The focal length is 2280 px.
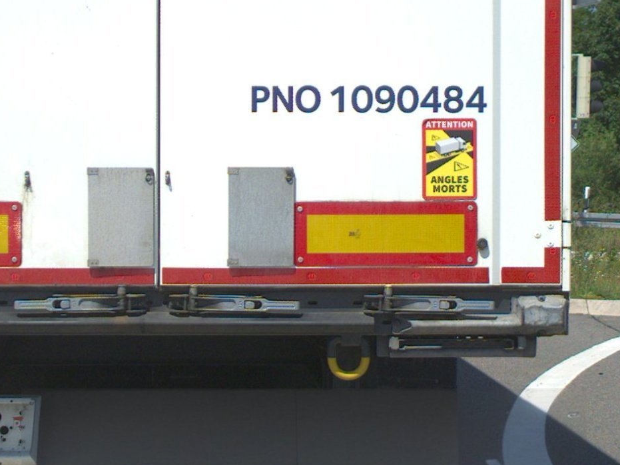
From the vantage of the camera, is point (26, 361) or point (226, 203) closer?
point (226, 203)

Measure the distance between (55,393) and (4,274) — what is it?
2.66 m

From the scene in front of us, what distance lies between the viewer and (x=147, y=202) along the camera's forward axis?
7182 mm

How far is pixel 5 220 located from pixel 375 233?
113 centimetres

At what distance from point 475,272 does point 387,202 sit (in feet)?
1.40

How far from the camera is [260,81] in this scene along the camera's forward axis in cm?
717

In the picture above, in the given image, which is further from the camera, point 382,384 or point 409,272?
point 382,384

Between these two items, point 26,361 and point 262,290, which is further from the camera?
point 26,361

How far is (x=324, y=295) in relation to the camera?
6981 mm

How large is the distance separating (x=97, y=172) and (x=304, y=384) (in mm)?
2428

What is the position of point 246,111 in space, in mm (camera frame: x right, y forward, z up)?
(-195, 6988, 367)

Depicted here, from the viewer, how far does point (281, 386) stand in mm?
10814

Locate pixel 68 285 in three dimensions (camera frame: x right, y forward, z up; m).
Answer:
(-0.74, 6.94, -0.16)

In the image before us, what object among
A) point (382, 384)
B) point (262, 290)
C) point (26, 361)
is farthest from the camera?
point (382, 384)

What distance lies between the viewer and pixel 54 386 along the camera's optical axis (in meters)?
9.54

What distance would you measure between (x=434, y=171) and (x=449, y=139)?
0.39 feet

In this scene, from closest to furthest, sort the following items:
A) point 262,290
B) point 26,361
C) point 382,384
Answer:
point 262,290
point 26,361
point 382,384

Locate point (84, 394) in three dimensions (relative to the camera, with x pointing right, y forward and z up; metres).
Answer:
(-0.99, 10.06, -0.71)

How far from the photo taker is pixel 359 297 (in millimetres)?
6981

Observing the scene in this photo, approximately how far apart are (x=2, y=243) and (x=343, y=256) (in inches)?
40.9

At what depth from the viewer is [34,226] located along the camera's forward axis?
6965mm

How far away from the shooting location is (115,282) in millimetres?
6959

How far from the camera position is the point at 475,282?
23.1 feet
